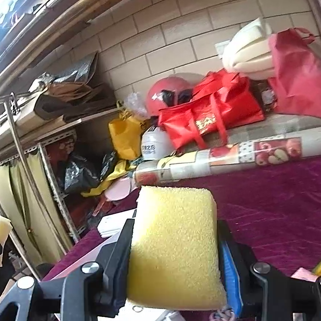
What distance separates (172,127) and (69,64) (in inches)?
40.76

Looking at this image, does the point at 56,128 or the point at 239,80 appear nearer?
the point at 239,80

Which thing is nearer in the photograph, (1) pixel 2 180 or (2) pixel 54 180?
(2) pixel 54 180

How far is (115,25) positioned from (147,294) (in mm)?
1464

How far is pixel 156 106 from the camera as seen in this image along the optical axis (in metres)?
1.05

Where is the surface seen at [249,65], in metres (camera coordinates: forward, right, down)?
(0.798, 0.351, -0.384)

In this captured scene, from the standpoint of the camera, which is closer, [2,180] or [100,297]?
[100,297]

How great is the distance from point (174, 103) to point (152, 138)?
206 millimetres

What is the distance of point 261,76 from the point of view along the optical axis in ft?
2.73

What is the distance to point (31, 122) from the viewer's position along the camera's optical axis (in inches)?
36.02

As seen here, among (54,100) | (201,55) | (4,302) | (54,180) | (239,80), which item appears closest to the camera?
(4,302)

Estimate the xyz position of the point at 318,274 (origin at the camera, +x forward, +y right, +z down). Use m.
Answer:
(0.237, 0.225, 0.165)

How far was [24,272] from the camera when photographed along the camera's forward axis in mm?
1548

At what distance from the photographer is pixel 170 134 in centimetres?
95.0

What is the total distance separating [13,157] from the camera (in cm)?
131.5

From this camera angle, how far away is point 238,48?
78.1 cm

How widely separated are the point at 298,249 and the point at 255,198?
0.23 meters

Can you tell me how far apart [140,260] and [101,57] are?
146.2 centimetres

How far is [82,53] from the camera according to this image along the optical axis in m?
1.36

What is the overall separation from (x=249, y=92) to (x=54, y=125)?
33.35 inches

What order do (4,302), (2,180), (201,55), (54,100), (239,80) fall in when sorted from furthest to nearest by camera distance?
(2,180)
(201,55)
(54,100)
(239,80)
(4,302)

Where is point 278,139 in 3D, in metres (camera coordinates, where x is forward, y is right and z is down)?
(0.674, 0.388, -0.071)

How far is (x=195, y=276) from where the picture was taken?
8.4 cm
